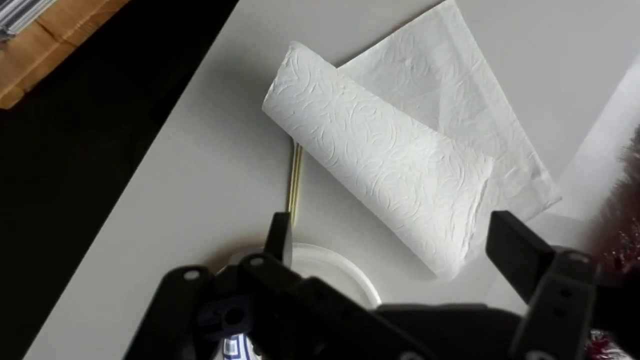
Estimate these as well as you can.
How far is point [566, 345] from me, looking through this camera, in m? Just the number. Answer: 0.073
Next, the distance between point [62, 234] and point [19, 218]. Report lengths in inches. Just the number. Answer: 5.1
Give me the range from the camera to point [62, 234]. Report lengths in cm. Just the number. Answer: 113.8
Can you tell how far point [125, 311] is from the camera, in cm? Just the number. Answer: 40.8
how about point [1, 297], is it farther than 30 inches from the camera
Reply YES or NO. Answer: YES
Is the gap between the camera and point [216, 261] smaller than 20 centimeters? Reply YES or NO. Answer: NO
